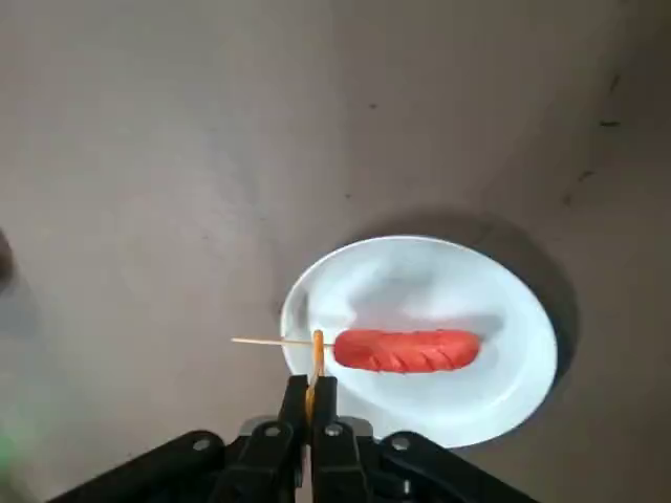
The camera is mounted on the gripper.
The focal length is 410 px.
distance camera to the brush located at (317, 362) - 17.8 cm
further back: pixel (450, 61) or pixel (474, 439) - Pixel (474, 439)
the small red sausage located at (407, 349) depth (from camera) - 26.5 cm
